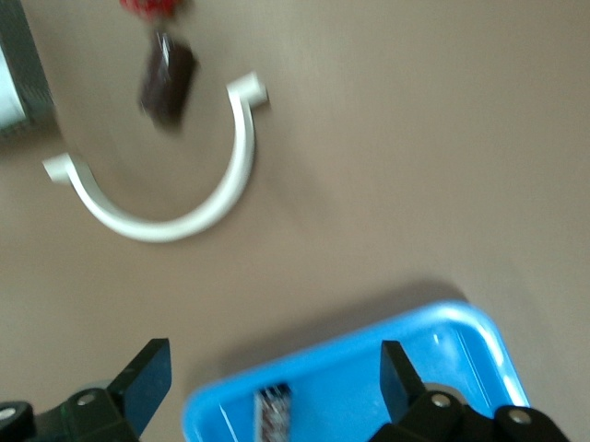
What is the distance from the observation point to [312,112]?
0.290 m

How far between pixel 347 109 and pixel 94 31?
0.764 ft

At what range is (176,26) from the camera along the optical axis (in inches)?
11.84

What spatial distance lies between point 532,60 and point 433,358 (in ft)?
0.796

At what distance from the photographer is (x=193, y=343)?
320mm

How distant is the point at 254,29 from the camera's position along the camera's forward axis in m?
0.292

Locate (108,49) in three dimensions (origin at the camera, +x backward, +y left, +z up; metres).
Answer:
(-0.311, 0.166, 0.154)

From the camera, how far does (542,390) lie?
0.282 meters

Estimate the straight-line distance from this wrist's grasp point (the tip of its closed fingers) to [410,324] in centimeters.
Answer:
13.4

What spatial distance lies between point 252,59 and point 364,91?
9.6 cm

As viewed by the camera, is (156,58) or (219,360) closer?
(156,58)

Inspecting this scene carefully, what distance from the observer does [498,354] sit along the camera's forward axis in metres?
0.255

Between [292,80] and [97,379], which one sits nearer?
[292,80]

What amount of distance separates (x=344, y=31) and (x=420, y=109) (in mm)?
86

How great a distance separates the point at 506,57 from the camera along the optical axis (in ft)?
0.876

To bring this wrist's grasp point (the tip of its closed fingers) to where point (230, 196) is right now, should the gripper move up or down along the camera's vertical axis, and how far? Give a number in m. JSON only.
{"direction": "up", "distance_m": 0.085}

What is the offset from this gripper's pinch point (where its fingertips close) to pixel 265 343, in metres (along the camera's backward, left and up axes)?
(-0.146, 0.017, -0.041)

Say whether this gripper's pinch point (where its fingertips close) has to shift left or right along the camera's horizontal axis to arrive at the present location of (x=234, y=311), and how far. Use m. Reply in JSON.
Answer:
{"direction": "left", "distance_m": 0.045}

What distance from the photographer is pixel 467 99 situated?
0.273 m

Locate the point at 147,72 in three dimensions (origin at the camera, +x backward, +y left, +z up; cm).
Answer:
(-28.5, 12.1, 12.3)

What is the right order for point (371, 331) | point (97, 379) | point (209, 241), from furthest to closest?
1. point (97, 379)
2. point (209, 241)
3. point (371, 331)

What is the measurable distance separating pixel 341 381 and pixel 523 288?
0.164 meters

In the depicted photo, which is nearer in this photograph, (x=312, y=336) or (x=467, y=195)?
(x=467, y=195)

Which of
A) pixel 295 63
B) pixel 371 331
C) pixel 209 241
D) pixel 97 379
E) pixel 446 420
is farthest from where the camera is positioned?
pixel 97 379

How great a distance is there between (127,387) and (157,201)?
223 millimetres

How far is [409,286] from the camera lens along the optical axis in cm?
29.0

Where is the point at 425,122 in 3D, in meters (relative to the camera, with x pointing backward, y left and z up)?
(-0.279, -0.100, 0.080)
